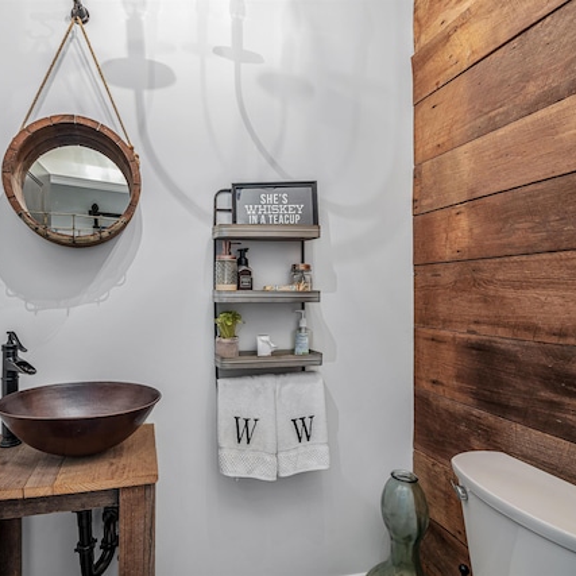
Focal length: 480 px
- Could you tell me the width of the white hand towel at <247, 426> (m)? Digits only.
= 0.19
- Could you tell me the width of the mirror frame (m)? Digits only.
= 0.44
- The length of the white hand towel at <247, 426> is what (m)? Digits only.
= 0.33
- Looking at this photo, what's the depth of the white hand towel at <247, 426> (m)? Digits only.
= 1.61
- The wooden table top and the mirror frame: which of them is farther from the lens?
= mirror frame
